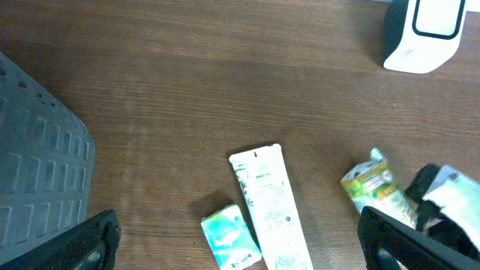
If the image is read out row by row starting from the top, is the packet seen at (371, 188) reached after the scanner? Format: JSON -> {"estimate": "yes"}
Swinging the camera to the right, is the grey basket seen at (38, 172) lost from view earlier or later than the middle of the current shot? Format: JSON -> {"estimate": "earlier"}
For someone facing the lens head-on, which arm, left or right, could reach the scanner without crossing their body? Format: JSON -> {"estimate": "left"}
In pixel coordinates with the origin at the top-left and y increasing downward, which has the larger y value: the scanner or the packet seen at (371, 188)? Format: JSON -> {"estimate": "the packet"}
